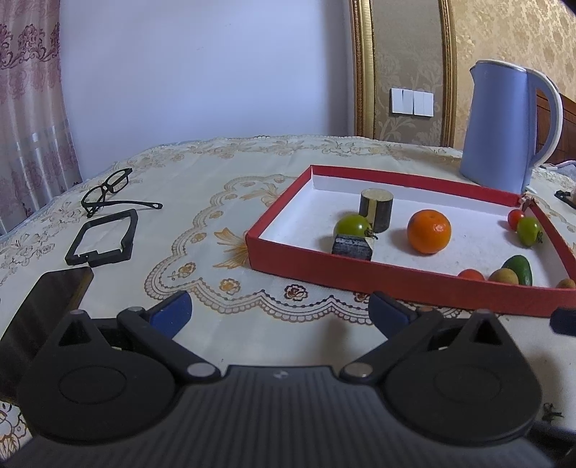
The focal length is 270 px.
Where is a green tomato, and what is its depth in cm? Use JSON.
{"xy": [352, 225], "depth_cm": 21.5}
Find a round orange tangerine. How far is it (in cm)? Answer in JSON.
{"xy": [428, 231], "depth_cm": 21.0}
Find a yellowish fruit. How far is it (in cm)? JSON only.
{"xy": [503, 277], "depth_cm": 14.6}
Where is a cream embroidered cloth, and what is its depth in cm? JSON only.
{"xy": [216, 215], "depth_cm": 31.2}
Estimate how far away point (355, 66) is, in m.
0.733
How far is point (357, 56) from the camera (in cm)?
71.3
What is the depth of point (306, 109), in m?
0.903
